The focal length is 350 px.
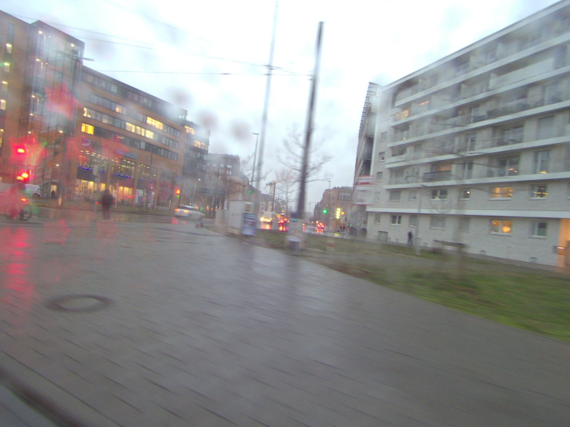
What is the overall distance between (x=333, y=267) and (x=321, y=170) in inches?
265

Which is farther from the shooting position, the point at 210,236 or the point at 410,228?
the point at 410,228

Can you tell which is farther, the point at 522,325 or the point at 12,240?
the point at 12,240

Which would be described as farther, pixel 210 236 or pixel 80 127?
pixel 80 127

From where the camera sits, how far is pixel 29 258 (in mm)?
6691

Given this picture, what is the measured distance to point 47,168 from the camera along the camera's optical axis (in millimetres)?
44359

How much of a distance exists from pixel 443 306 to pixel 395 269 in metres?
4.87

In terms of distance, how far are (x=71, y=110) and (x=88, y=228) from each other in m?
19.3

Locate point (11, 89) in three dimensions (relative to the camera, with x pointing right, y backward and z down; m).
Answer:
(-8.45, -10.73, -3.69)

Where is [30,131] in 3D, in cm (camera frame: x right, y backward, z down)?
(-822, -1120, -256)

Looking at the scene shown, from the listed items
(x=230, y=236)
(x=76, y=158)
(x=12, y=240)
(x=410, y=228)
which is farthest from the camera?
(x=76, y=158)

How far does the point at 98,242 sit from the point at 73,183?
71850 mm

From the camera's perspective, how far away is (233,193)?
26.6 metres

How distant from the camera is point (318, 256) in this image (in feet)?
42.0

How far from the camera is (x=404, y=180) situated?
147 ft

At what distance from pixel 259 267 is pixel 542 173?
30418 millimetres

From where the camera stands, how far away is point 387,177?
48.9 meters

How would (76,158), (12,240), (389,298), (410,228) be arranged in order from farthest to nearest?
1. (76,158)
2. (410,228)
3. (12,240)
4. (389,298)

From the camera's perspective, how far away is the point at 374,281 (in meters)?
8.64

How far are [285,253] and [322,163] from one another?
637 centimetres

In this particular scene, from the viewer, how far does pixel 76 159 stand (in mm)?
70763

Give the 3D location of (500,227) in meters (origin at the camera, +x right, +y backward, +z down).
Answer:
(20.32, -33.70, 1.34)

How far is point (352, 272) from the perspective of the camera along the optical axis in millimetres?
9859
